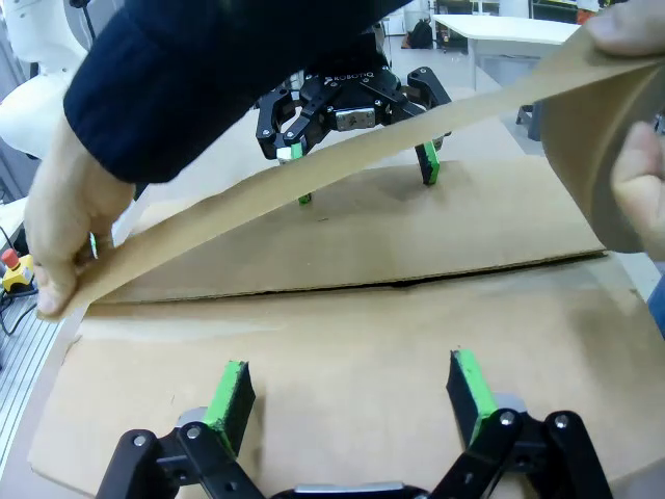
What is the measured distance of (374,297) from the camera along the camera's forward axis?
19.8 cm

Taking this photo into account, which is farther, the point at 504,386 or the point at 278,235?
the point at 278,235

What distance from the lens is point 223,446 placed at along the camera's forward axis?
0.100 meters

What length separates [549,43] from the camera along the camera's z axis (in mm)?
1049

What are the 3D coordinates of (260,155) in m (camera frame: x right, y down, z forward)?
(-0.115, -0.160, 0.569)

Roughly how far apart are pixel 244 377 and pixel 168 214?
21.3 cm

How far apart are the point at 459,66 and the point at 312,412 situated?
3672mm

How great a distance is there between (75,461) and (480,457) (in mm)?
189

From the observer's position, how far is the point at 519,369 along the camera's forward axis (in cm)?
15.0

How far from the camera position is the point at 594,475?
6.9 centimetres

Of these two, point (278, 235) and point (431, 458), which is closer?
point (431, 458)

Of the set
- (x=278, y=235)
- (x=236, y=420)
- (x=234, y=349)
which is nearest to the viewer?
(x=236, y=420)

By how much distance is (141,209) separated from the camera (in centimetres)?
50.9

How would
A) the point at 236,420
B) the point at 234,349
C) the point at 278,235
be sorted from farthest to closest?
the point at 278,235 > the point at 234,349 > the point at 236,420

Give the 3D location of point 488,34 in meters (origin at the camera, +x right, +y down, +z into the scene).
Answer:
(0.553, -0.793, 1.099)

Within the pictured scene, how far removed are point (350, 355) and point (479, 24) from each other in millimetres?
1608

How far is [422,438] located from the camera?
137 mm

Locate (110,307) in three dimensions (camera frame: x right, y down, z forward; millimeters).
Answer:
(-152, 34, 224)

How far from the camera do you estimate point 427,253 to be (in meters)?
0.215

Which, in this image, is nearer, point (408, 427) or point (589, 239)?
point (408, 427)

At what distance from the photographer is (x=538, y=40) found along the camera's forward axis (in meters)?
1.054

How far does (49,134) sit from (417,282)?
0.588 metres

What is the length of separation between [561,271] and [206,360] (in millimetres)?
200
